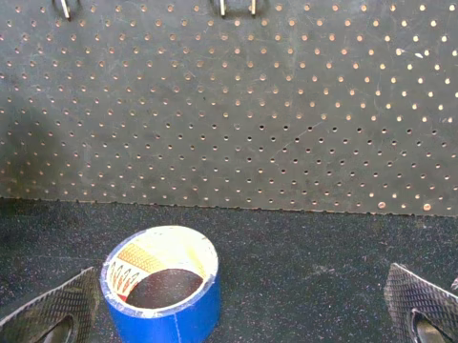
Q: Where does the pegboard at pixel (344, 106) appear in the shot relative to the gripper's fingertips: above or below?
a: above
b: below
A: a
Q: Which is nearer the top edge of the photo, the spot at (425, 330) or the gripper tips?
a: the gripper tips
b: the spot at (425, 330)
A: a
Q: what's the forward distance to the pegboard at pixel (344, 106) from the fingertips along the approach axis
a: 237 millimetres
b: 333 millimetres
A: a
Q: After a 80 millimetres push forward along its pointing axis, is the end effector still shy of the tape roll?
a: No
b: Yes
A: b
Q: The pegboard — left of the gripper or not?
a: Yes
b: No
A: b
